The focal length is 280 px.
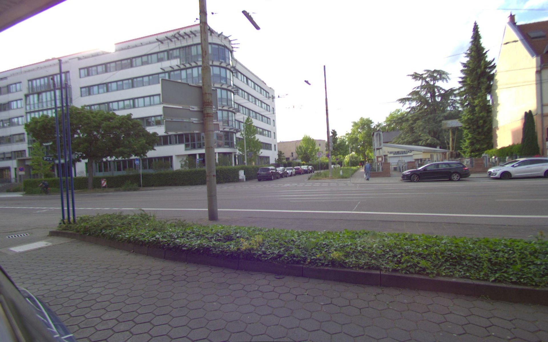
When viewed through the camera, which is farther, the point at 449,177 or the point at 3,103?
the point at 3,103

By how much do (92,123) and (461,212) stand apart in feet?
109

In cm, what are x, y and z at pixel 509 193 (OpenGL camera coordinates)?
(1030, -100, -1225)

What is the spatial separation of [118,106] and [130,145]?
19252 millimetres

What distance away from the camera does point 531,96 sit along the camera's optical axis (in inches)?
1083

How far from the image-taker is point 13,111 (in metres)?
53.6

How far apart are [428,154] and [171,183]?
36.7 m

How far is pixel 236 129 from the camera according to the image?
52.6 meters

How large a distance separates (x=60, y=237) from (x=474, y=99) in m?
47.9

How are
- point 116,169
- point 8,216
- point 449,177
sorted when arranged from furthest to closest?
1. point 116,169
2. point 449,177
3. point 8,216

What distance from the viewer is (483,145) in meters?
38.4

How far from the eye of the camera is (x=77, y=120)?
104 feet

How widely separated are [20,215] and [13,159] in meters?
52.3

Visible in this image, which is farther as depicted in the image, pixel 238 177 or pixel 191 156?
pixel 191 156

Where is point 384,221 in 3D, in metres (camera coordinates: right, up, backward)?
(3.23, -1.41, -8.02)

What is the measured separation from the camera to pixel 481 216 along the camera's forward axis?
27.6 ft

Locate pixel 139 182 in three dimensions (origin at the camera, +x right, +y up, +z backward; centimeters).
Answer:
(-1594, -153, -3481)

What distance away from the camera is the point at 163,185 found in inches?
1326

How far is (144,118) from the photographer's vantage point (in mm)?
44056

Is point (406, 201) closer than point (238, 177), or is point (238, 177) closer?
point (406, 201)

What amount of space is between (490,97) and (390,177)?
22419 mm

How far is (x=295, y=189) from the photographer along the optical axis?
2098 centimetres

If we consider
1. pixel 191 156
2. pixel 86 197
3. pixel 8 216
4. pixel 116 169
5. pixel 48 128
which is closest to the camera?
pixel 8 216
